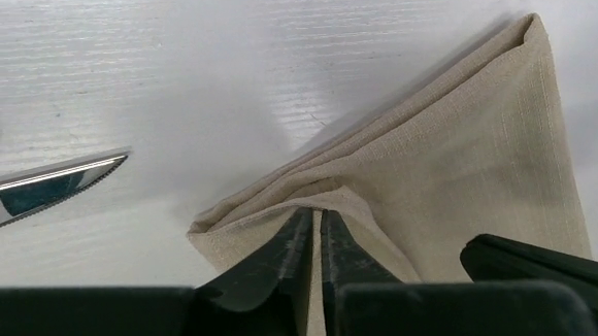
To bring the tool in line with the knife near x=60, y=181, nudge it left.
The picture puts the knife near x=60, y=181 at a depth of one hundred forty-seven millimetres.
